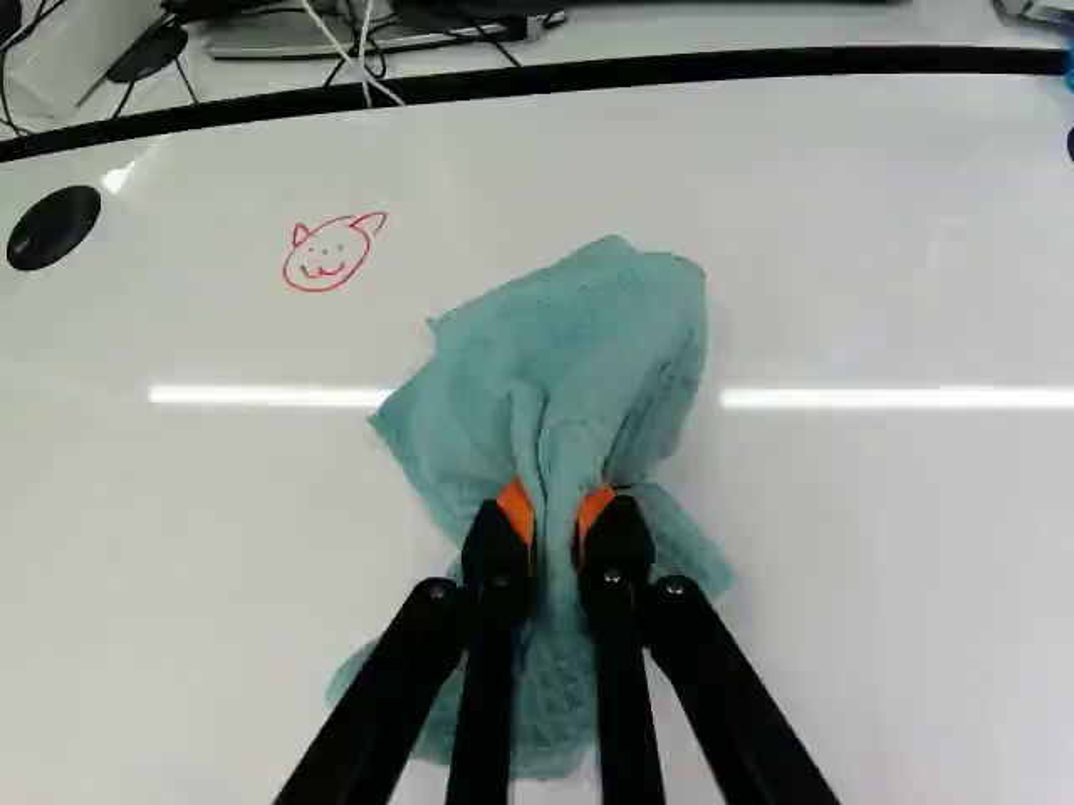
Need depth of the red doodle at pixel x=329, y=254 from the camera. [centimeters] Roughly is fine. 28cm
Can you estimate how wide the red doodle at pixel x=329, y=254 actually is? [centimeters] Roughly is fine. 6cm
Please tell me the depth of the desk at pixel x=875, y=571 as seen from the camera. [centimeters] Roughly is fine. 19cm
